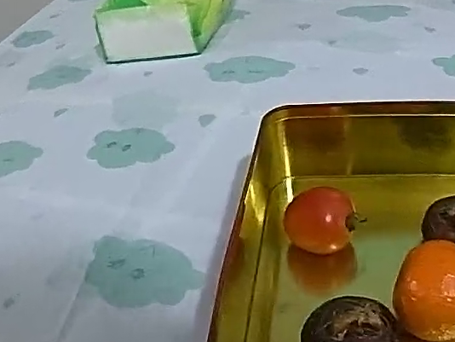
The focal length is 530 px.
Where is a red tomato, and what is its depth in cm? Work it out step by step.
Pixel: (319, 220)
Endpoints: (289, 237), (353, 205)
Size in pixels = √((353 − 289)² + (237 − 205)²) = 72 px
Physical size ≈ 3.3 cm
Distance = focal length × physical size ÷ size in pixels = 530 × 3.3 ÷ 72 = 24.3 cm
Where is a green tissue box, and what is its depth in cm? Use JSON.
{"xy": [169, 16], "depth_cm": 40.3}
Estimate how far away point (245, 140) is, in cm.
32.7
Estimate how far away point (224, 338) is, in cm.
17.7
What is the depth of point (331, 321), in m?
0.19
